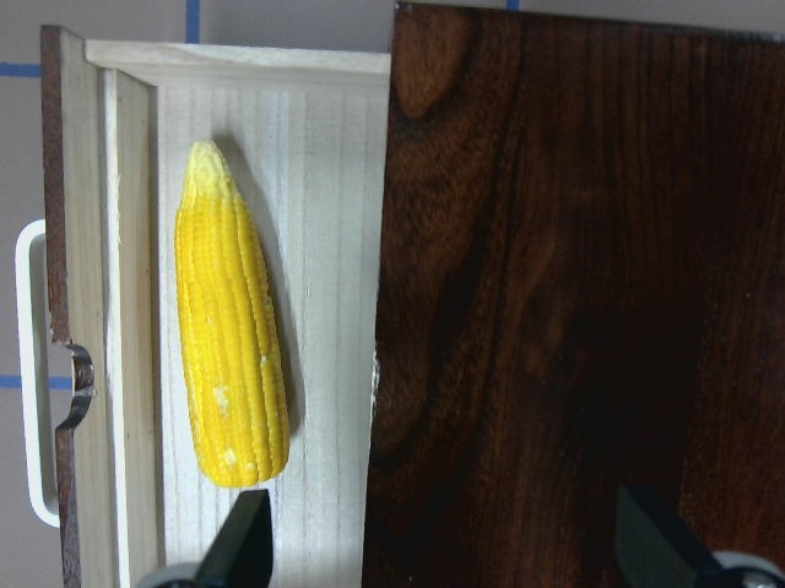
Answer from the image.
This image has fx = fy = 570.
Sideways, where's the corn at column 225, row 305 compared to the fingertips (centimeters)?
left: 9.9 cm
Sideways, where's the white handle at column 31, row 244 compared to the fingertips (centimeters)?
left: 19.7 cm
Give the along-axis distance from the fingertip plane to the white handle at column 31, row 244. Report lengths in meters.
about 0.133 m
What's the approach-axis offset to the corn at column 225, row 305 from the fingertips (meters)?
about 0.131 m
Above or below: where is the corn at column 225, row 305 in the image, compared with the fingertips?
above
